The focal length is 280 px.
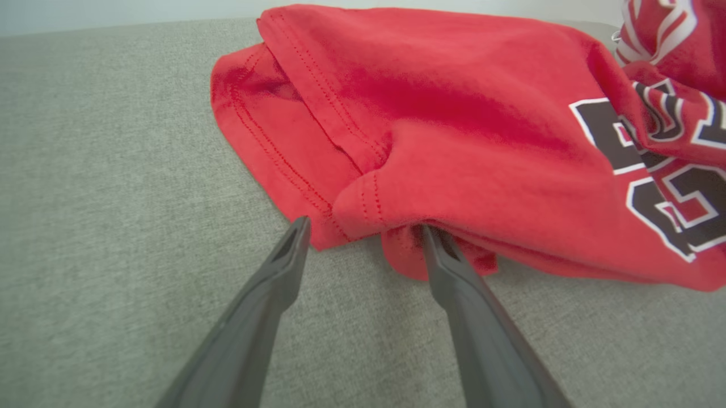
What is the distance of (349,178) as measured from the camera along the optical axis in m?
0.129

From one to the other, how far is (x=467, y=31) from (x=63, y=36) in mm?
261

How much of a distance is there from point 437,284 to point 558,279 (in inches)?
3.39

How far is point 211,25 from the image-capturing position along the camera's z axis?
0.203m

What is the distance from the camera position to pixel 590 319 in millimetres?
123

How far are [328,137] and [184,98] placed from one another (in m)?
0.084

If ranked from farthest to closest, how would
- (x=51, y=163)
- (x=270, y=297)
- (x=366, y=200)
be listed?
(x=51, y=163)
(x=366, y=200)
(x=270, y=297)

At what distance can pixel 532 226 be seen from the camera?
0.092m

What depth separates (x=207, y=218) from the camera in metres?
0.114

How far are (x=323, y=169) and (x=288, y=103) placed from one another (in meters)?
0.047

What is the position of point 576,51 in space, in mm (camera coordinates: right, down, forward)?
(122, -81, 151)

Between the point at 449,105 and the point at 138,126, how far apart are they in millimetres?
151

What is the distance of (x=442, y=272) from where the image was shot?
0.262 feet

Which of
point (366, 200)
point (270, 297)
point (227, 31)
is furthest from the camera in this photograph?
point (227, 31)

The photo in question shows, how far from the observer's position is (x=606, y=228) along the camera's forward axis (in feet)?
0.337

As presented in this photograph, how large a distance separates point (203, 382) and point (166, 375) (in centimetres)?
5.1

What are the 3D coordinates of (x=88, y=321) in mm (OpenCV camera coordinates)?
(-92, 43, 89)

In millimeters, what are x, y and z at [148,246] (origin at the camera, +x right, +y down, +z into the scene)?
(-82, 20, 104)

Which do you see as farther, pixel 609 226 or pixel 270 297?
pixel 609 226

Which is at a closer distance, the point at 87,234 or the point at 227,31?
the point at 87,234

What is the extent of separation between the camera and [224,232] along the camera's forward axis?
0.367 ft

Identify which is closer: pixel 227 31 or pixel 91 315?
pixel 91 315

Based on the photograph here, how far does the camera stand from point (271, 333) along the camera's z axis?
7.1 cm
